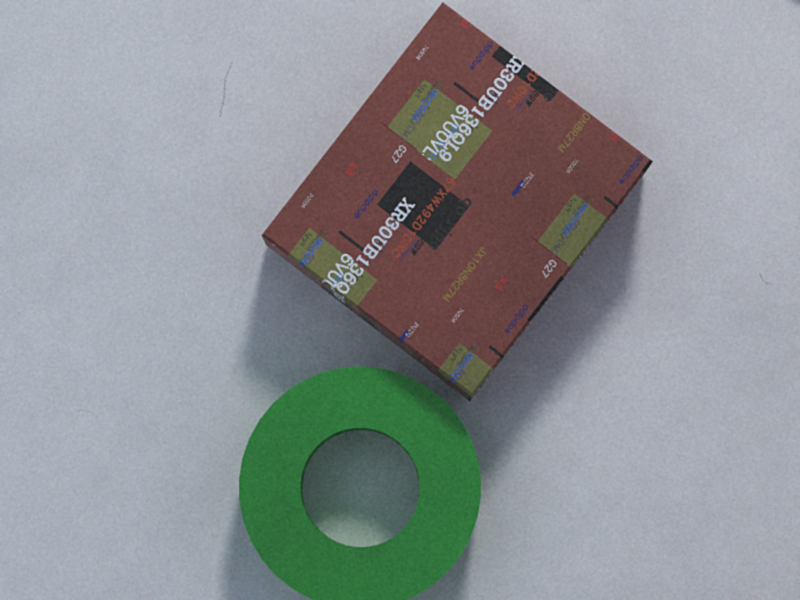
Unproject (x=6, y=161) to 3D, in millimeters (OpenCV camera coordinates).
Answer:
(-109, -38, 765)

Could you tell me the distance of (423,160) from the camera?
0.737 metres

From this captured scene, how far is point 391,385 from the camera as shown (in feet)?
2.431

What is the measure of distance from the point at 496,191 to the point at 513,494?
85mm

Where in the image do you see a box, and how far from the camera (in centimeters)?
(456, 201), 73.6 centimeters

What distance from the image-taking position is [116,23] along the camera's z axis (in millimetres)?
769

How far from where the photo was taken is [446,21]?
74.1cm

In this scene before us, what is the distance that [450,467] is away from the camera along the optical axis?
0.739 meters

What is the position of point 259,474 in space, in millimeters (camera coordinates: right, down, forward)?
(-38, 47, 739)

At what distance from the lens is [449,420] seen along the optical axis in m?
0.740

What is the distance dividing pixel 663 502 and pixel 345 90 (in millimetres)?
144

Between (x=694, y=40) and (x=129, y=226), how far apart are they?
6.50 inches

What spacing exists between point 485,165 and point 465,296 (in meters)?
0.036

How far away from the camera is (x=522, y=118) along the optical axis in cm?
73.8

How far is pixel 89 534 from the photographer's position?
757 millimetres
